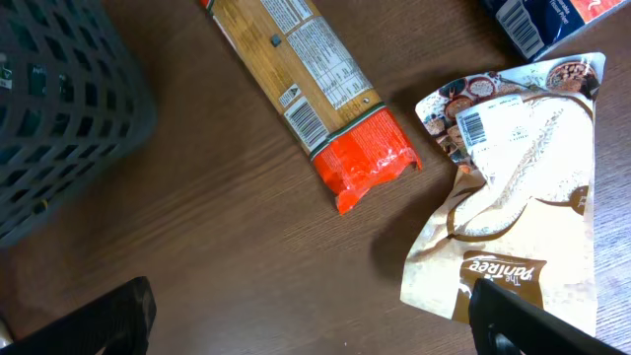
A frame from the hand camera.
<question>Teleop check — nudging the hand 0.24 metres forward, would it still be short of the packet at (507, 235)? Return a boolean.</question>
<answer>false</answer>
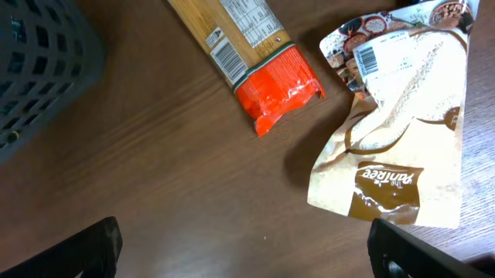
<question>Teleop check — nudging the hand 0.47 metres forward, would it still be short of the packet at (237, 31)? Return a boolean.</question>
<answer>false</answer>
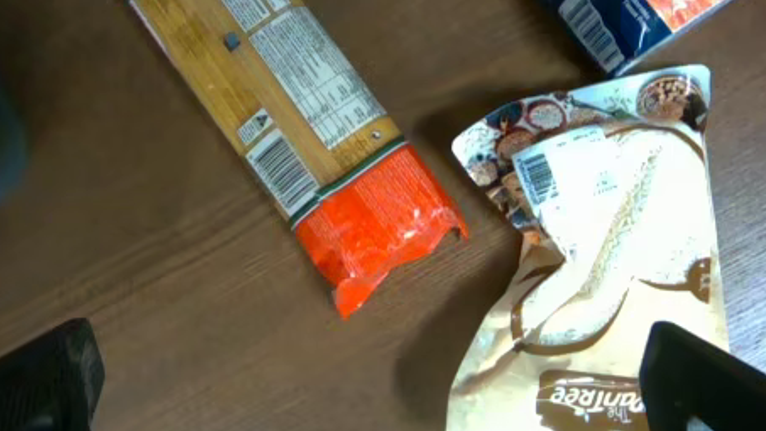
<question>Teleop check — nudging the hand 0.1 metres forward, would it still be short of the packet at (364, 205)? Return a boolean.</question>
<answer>true</answer>
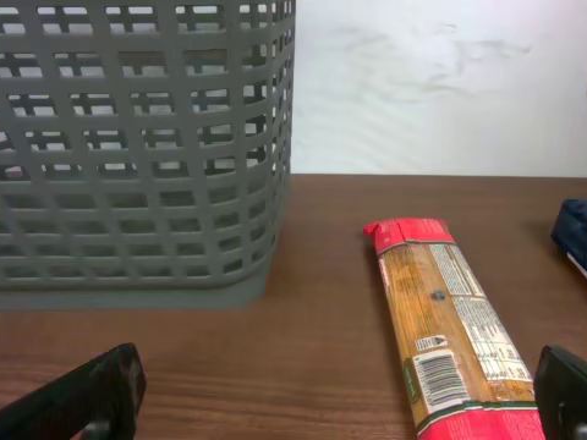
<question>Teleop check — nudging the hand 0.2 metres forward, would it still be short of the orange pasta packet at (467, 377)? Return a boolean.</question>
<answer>false</answer>
